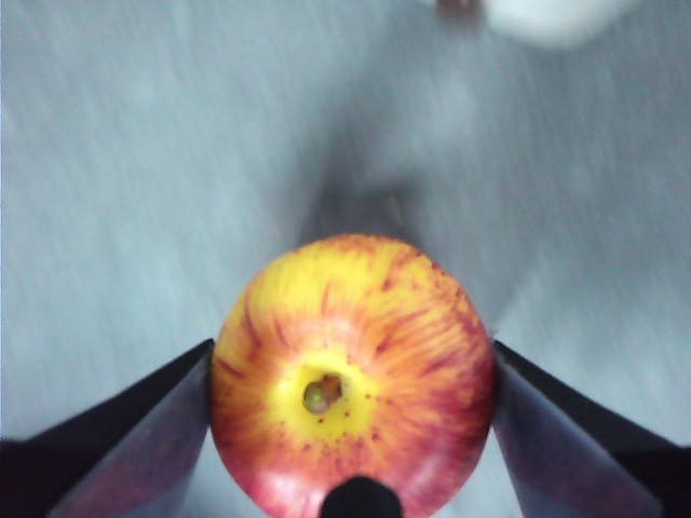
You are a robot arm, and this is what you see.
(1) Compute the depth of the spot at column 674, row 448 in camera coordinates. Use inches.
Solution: around 2.8 in
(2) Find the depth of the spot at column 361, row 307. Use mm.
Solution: around 100 mm
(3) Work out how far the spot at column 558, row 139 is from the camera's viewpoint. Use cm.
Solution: around 15.9 cm
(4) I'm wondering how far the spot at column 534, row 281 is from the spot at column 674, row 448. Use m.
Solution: around 0.096 m
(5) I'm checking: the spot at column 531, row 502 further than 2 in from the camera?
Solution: yes
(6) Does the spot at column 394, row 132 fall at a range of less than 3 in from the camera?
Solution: no
